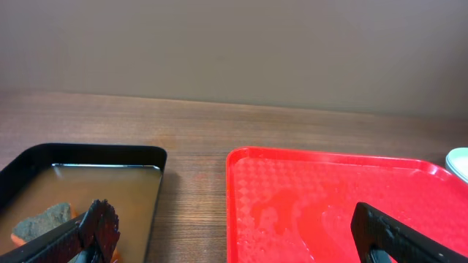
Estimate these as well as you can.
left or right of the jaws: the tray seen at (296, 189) right
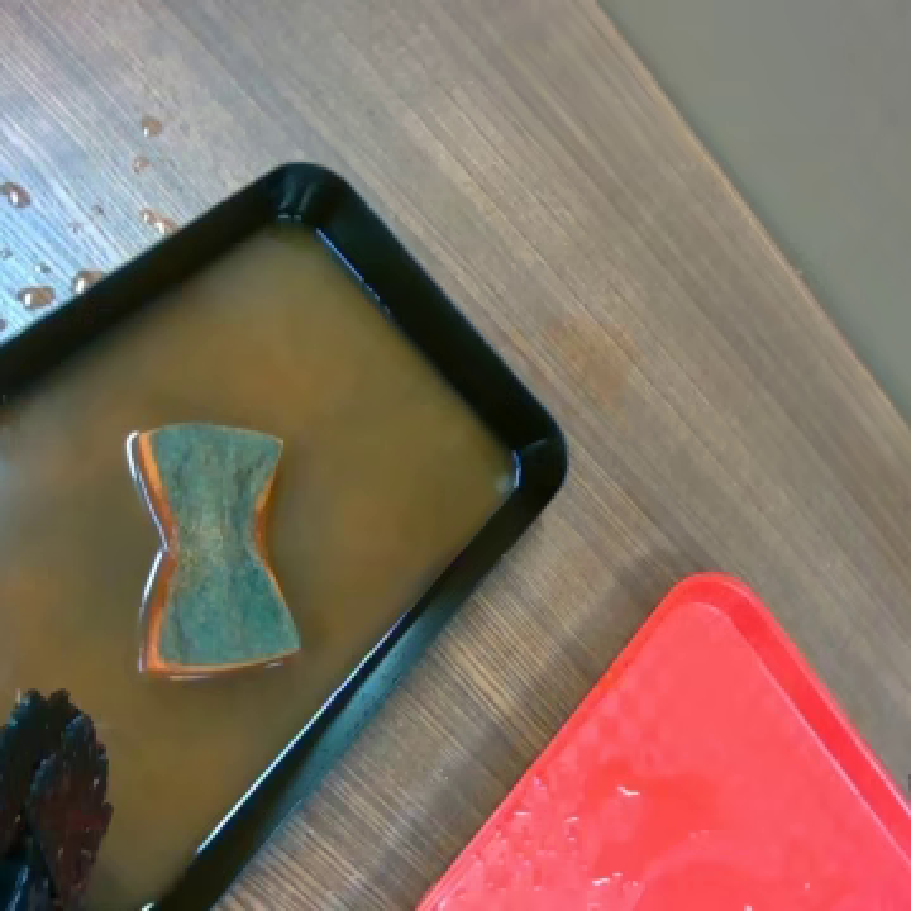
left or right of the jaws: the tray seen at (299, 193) left
